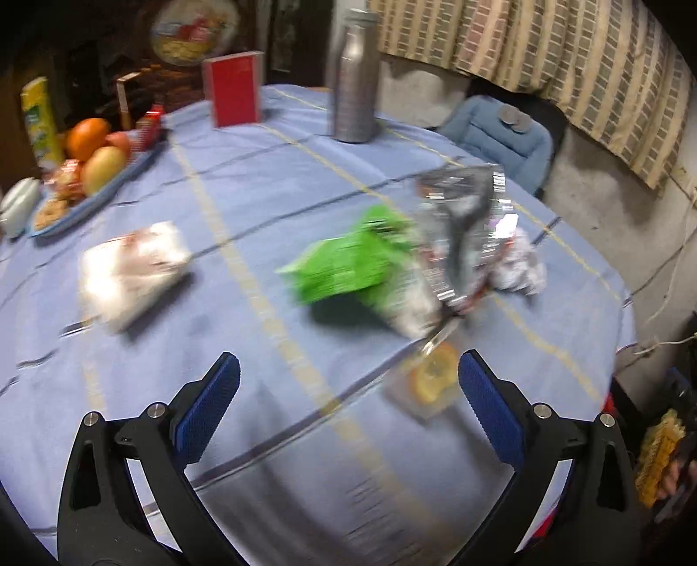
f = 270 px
the steel bottle at (353, 74) distance from viewpoint: 0.292 meters
camera range to the silver foil bag at (462, 227): 0.133 meters
estimated 3D distance, the red box at (235, 87) to the blue tablecloth at (244, 183): 0.256 meters
the blue tablecloth at (244, 183) or the red box at (235, 87) farther away: the red box
point-to-point distance the silver foil bag at (462, 227)–the crumpled white paper at (519, 266): 0.101 meters
